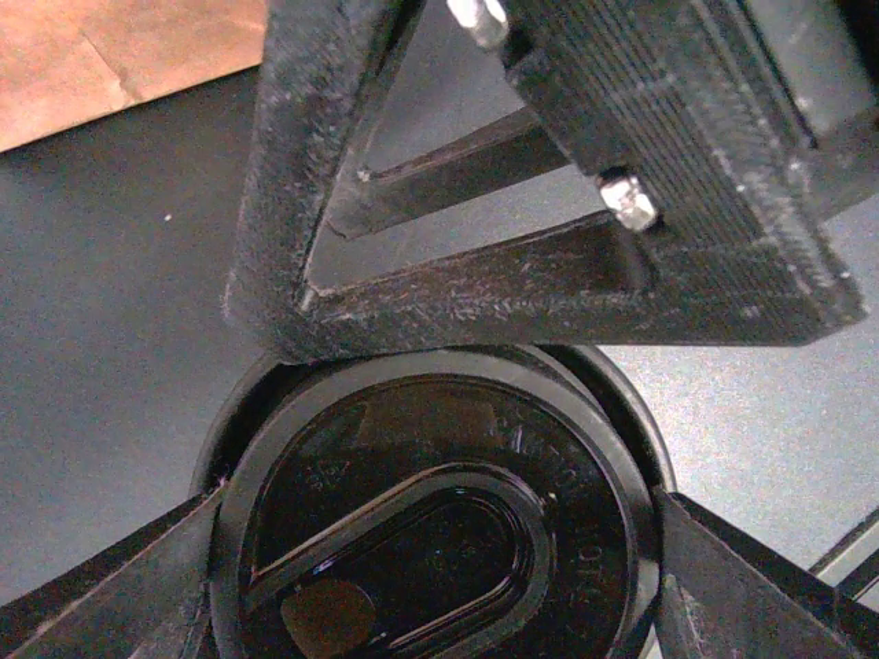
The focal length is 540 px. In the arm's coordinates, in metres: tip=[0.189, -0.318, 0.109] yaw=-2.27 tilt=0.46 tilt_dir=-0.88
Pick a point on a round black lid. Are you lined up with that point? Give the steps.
Round black lid: pixel (427, 527)
Where the gripper would land: (444, 519)
Offset right in the picture ≈ -0.003 m
Offset up in the picture ≈ 0.000 m
Picture right, in the arm's axes = (cos(yaw), sin(yaw)) = (cos(-2.27), sin(-2.27)) = (-0.644, -0.765)
Picture up, in the arm's axes = (-sin(yaw), cos(yaw)) = (0.765, -0.644)
Move = offset right · picture right + offset up · picture up = -0.003 · (-0.644, -0.765) + 0.000 · (0.765, -0.644) = (0.002, 0.002) m
Goal = tip + move = (0.189, -0.318) + (0.002, 0.002) = (0.191, -0.316) m
Length of the move = √(0.002² + 0.002²) = 0.003 m
Lined up (within 0.02 m)? 0.003 < 0.02, so yes
